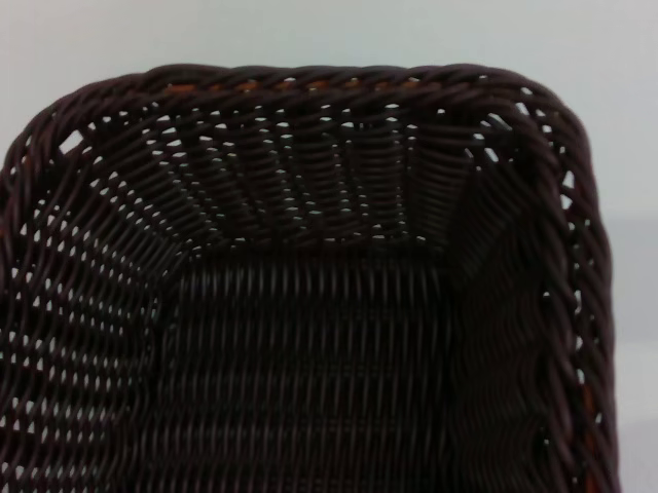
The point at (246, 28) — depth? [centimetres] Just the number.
38.4
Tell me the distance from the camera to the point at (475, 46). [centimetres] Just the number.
34.4
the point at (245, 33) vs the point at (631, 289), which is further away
point at (245, 33)
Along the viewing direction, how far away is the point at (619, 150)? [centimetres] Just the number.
30.2
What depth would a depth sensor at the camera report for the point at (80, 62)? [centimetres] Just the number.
39.9
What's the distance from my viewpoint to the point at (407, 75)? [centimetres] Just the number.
21.6
